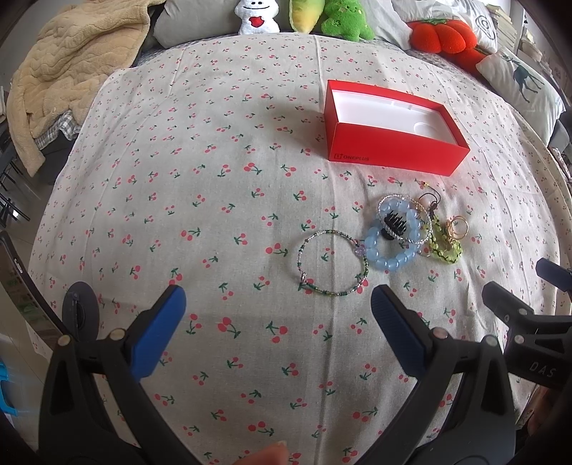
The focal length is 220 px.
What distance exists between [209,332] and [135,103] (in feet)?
1.595

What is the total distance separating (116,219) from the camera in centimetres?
20.7

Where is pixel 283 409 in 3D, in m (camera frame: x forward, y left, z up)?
(0.118, -0.005, -0.134)

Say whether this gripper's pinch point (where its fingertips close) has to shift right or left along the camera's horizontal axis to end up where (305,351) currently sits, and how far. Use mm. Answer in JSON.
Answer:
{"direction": "right", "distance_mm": 21}

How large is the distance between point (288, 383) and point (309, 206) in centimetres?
15.1

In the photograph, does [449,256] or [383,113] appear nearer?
[449,256]

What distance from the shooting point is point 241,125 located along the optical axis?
26.0cm

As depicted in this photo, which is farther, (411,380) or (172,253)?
(172,253)

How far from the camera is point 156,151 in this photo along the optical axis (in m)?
0.250

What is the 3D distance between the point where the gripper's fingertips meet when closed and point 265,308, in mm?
41

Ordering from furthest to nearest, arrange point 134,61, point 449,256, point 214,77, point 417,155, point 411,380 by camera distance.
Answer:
point 134,61 → point 214,77 → point 417,155 → point 449,256 → point 411,380

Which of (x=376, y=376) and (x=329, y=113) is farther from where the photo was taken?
(x=329, y=113)

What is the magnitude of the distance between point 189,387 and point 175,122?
13.07 inches

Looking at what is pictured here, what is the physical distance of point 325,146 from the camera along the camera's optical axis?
0.811ft

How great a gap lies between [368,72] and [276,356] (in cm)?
45.9

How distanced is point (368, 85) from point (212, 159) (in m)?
0.214

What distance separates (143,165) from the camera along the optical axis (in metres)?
0.239

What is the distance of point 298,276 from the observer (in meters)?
0.172

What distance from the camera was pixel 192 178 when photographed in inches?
8.66

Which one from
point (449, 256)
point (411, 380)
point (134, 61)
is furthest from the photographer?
point (134, 61)

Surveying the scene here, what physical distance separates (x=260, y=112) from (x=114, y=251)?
0.252 m

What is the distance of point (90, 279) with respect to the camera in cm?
18.2

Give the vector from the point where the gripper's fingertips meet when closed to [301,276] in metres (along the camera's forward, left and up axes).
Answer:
(0.039, -0.020, -0.006)

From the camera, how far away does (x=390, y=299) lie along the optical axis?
0.293ft

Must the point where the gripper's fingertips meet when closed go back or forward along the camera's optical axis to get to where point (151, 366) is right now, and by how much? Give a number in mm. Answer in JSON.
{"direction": "back", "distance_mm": 69}

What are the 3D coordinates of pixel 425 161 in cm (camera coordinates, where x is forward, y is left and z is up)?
(21.0, -17.8, 7.6)

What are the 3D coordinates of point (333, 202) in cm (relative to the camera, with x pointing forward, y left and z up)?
(20.4, -5.4, 2.2)
